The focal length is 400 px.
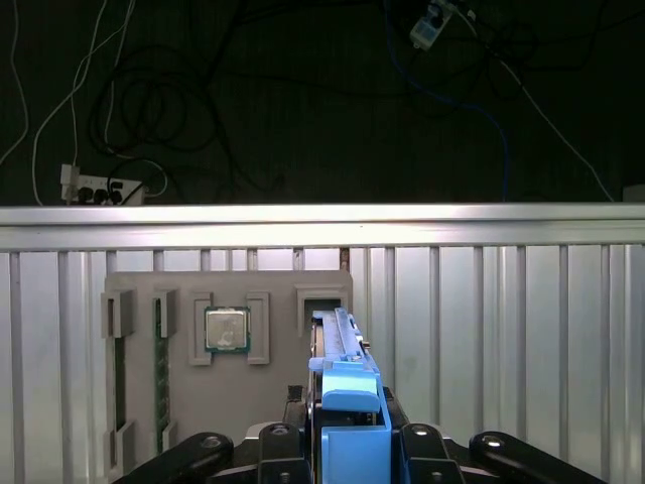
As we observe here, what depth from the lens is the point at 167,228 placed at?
33.9 centimetres

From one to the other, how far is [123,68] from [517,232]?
3.946ft

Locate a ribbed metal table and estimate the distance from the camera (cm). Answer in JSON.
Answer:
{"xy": [504, 353], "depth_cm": 35.6}

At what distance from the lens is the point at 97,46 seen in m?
1.142

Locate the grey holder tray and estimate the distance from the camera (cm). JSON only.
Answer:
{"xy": [273, 404], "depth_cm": 33.3}

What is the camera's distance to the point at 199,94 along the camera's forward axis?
45.31 inches

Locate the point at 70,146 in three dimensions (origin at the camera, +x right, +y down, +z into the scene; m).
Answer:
(-0.732, -0.292, 1.144)

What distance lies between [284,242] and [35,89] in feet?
3.986

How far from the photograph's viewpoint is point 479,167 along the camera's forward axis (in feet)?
3.900

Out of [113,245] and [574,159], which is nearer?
[113,245]

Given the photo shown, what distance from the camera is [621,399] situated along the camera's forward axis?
36.2 cm

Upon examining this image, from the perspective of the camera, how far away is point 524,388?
35.7 centimetres

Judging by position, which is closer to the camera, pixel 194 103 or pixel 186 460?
pixel 186 460

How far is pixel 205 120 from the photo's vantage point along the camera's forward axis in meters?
1.153

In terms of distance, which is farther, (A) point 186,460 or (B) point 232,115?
(B) point 232,115

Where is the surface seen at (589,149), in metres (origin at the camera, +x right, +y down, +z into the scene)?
(0.811, -0.297, 1.199)

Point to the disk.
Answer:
(342, 348)

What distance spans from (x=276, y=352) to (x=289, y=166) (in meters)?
0.893

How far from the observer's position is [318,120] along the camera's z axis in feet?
3.821

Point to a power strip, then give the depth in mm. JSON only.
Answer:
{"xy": [99, 186], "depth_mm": 1142}

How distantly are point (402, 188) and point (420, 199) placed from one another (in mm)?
64

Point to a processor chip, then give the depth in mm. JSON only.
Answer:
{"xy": [227, 329], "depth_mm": 320}
